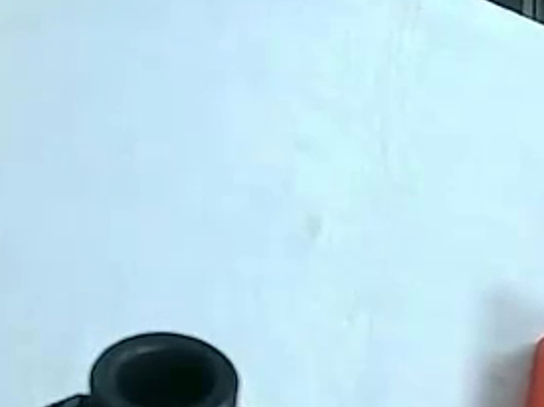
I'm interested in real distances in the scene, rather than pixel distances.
Input: From the spot at (x=446, y=50), how far is the spot at (x=299, y=74)?
Output: 9.0 cm
Input: Roughly how much farther back than the spot at (x=184, y=210) is the spot at (x=277, y=44)?
Output: 7.6 cm
Input: Say the depth of the spot at (x=139, y=374).
Output: 13.4 cm
Input: Need depth of the spot at (x=525, y=204) from the camera.
Output: 43.7 cm
Input: What distance separates the spot at (x=246, y=340) from the camera?
Output: 33.8 cm
